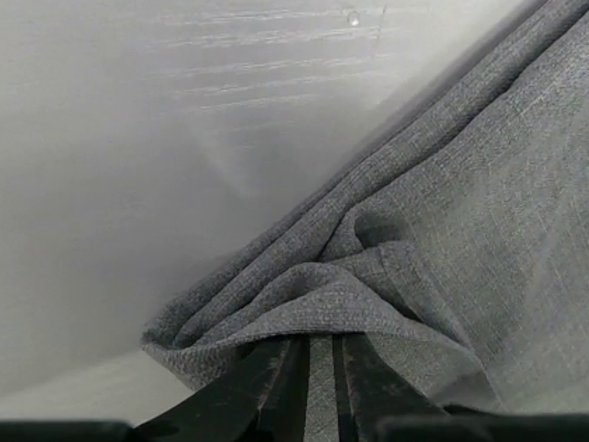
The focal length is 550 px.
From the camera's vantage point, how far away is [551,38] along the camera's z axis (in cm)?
15.6

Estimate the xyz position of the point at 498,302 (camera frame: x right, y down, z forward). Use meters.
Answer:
(0.076, 0.030, 0.196)

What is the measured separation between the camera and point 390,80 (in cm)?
14.3

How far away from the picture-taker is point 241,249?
14.5 cm

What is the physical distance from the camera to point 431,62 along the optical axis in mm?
145

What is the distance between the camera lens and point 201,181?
0.437 ft

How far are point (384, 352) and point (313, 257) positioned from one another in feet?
0.131

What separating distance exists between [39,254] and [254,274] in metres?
0.051

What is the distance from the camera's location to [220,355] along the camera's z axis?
0.140m

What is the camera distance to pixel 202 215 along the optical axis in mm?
137

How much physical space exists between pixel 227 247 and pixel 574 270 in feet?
0.477

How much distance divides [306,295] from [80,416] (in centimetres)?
6.8

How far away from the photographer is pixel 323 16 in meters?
0.129

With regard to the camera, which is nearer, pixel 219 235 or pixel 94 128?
pixel 94 128

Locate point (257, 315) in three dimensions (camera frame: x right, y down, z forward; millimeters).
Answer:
(-10, 25, 146)

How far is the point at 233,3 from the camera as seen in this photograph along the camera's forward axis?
0.120m

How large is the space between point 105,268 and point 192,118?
4.1cm

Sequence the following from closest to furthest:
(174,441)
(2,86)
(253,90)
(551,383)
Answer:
(174,441) → (2,86) → (253,90) → (551,383)

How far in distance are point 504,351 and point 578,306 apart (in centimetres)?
4.0

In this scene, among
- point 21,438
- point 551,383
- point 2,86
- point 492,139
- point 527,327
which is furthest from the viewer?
point 551,383

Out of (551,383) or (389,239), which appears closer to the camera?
(389,239)

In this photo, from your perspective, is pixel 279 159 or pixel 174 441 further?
pixel 279 159

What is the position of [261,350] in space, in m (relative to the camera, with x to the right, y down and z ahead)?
(-0.007, 0.027, 0.112)
